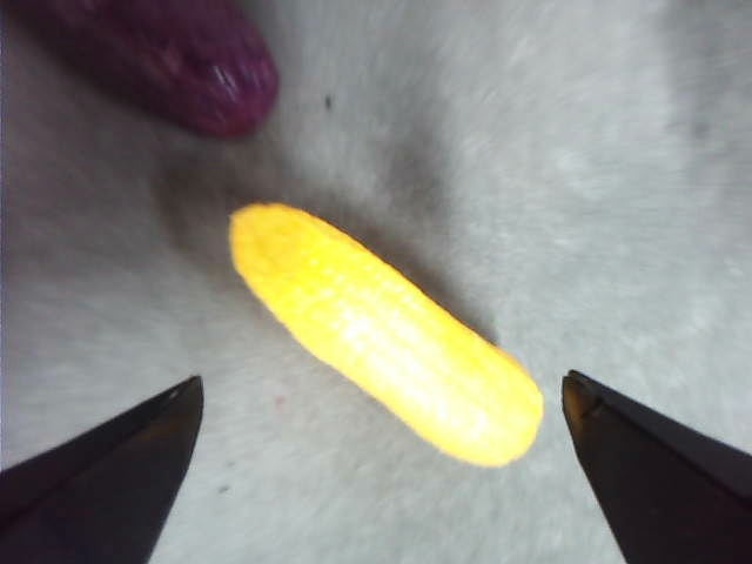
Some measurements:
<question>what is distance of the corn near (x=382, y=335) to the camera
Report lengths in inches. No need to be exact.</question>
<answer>Approx. 7 in</answer>
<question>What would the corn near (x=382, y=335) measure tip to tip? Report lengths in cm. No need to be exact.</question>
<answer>Approx. 13 cm</answer>
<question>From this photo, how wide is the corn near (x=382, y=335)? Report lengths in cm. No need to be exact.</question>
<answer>Approx. 4 cm</answer>
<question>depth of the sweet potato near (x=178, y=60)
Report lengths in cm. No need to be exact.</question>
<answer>Approx. 14 cm</answer>
